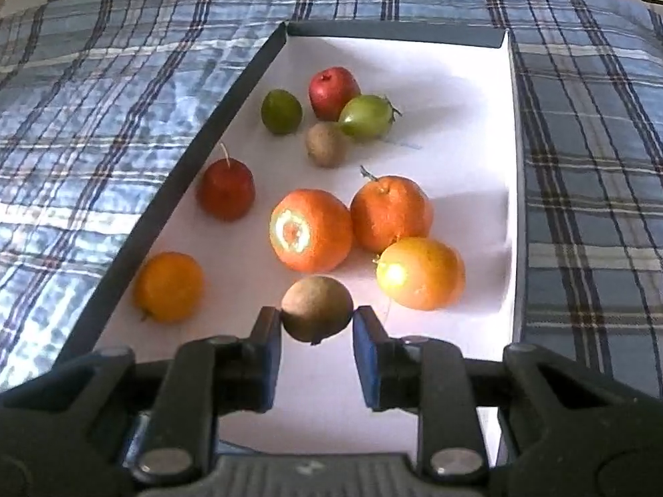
Operator: If a level laser beam moves downward across the image from its top, which of the kiwi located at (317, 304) or the red apple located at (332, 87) does it cross first?
Robot: the red apple
Operator: Moving the white tray located at (455, 141) which way, left or right, would make it more off-centre in the picture?
Robot: right
Operator: If every pixel's y were replaced by height minus y, which side would the white tray located at (455, 141) land on, right or left?
Robot: right
Operator: Moving your eyes downward from the top of the picture, which do you hit first: the kiwi or the red apple?
Robot: the red apple
